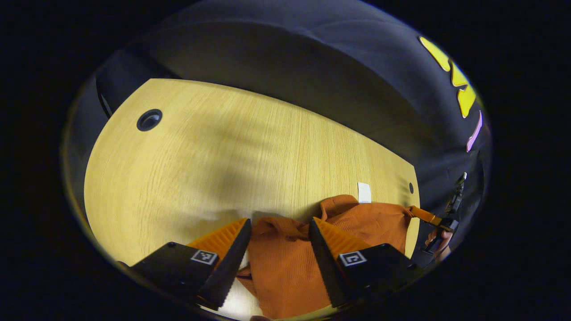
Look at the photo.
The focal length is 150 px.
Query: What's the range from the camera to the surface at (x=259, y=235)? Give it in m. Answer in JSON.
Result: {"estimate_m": 0.189}
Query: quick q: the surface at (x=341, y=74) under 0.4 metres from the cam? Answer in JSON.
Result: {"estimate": true}
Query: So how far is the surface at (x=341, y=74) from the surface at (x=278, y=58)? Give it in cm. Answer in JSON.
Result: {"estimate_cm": 13.5}
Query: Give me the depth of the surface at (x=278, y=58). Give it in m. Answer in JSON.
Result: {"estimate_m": 0.208}
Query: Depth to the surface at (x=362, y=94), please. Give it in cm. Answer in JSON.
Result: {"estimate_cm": 26.1}
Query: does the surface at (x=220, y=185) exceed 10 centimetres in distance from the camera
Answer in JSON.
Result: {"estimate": true}
